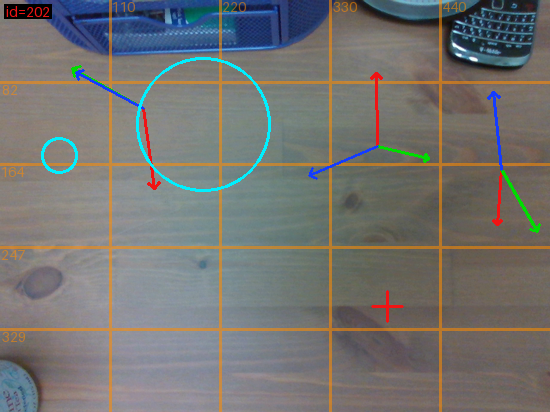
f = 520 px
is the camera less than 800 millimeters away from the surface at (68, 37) yes
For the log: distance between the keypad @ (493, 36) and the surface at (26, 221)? 352 millimeters
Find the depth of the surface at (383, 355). 367 millimeters
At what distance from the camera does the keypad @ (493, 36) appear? 364 millimeters
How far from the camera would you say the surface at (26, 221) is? 374 millimeters
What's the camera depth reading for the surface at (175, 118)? 376 millimeters
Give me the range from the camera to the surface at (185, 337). 369 millimeters
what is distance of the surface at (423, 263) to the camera 370 millimeters
